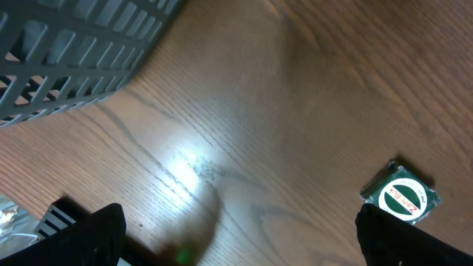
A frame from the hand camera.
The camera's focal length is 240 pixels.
Please find the distance between the green pack and the gripper's fingertips. In centimetres, please.
27.7

